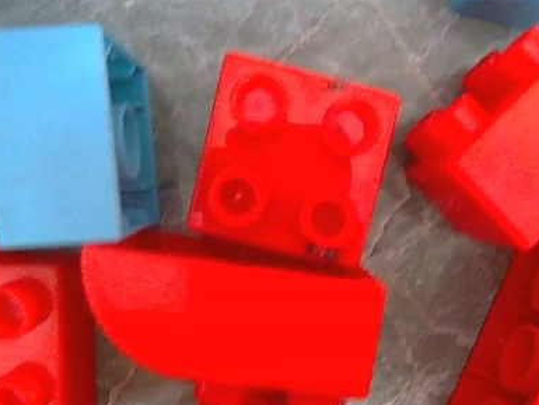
Toward the red square brick at 294,161, how far does the light blue brick at 62,135 need to go in each camera direction: left/right, up/down, forward/back?
[A] left: 0.03 metres, down: 0.00 metres and forward: 0.01 metres [B] right: 0.03 metres, down: 0.00 metres and forward: 0.01 metres
B

Estimate the width of the red square brick at 294,161: is it below 0.02 metres?
[A] Yes [B] No
B

Compared to the light blue brick at 62,135, does the tipped red brick at 536,135 lie to the left or the right in this wrist-camera image?
[A] right [B] left
A

Imagine someone sliding the red curved brick at 228,316 over to the light blue brick at 62,135. Right or left, in the image?
[A] right [B] left
B

What vertical direction in the picture is the red curved brick at 228,316 from the light blue brick at 62,135, up or down?
[A] down [B] up
A

